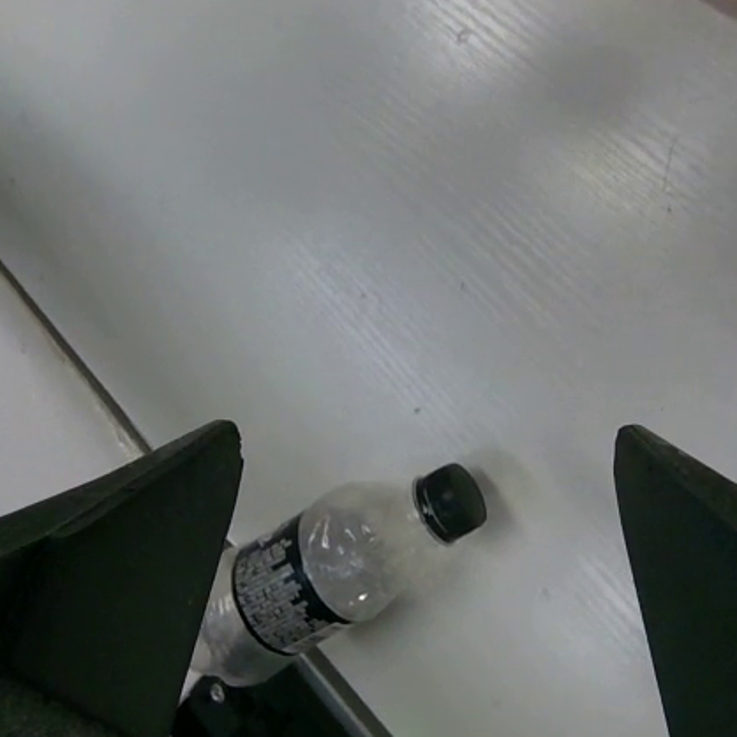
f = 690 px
(1) To place the black cap located at (448, 496) at the black label, which direction across the image would it travel, left or right?
Solution: left
(2) Judging by the image, which way, down or up, should the black cap located at (448, 496) go to reach the black label?
Solution: down
(3) Do you think the black cap located at (448, 496) is too wide for the gripper fingers if they open to 0.05 meters? Answer yes or no.
Solution: no
